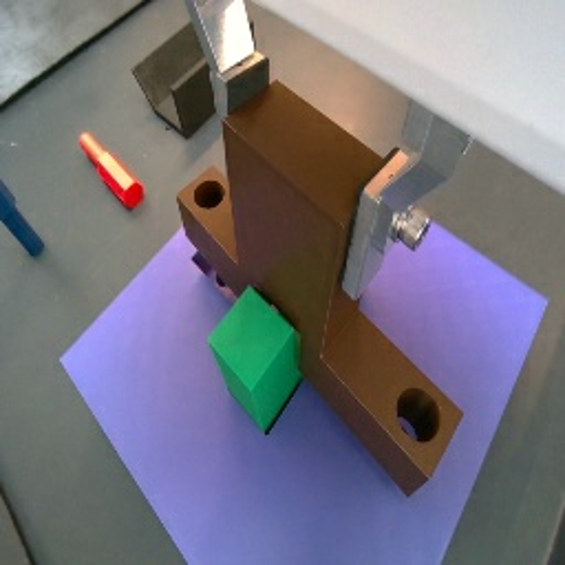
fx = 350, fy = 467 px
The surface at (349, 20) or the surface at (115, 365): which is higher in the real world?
The surface at (349, 20)

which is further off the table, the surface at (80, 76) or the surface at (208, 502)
The surface at (208, 502)

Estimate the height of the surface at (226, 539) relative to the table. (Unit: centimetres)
~5.4 centimeters

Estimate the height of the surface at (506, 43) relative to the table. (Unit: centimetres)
~22.4 centimeters

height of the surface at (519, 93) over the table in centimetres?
~22.0 centimeters

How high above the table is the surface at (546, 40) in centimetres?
~22.5 centimeters

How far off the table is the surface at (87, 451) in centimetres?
~0.0 centimeters

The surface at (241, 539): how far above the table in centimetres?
~5.4 centimeters

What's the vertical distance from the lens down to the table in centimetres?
~25.7 centimeters

